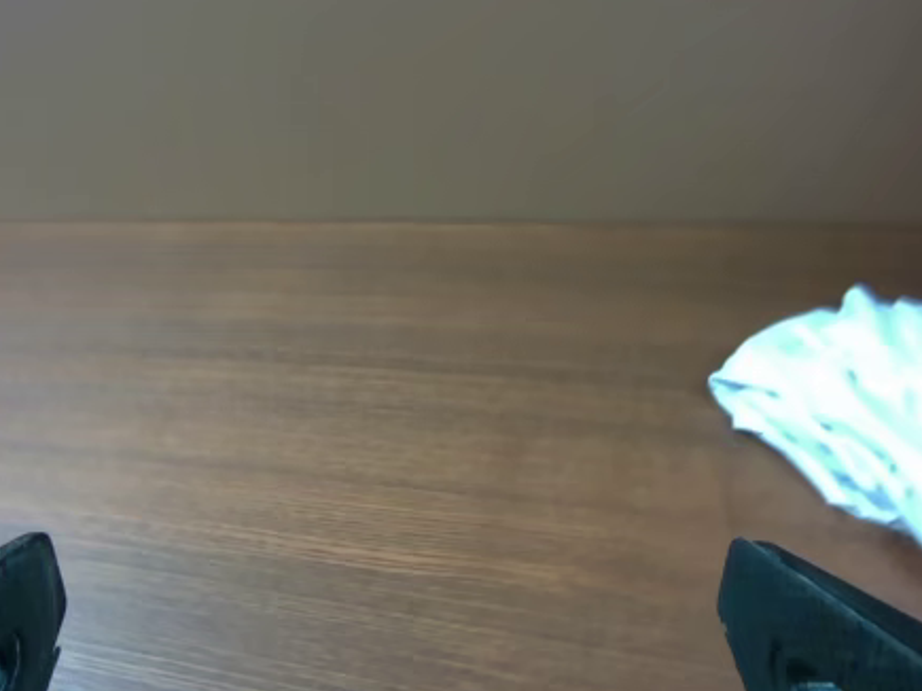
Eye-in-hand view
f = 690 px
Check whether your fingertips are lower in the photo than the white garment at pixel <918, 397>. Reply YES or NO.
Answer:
YES.
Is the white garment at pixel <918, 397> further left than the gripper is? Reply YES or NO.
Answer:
NO
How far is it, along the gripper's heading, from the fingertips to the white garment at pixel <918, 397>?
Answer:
About 24.2 centimeters along the axis.
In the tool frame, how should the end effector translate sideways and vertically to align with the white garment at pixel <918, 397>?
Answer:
Move 27.1 centimeters to the right and 11.8 centimeters down.
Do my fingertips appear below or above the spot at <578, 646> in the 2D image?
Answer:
In the 2D image, the fingertips are above the spot at <578, 646>.
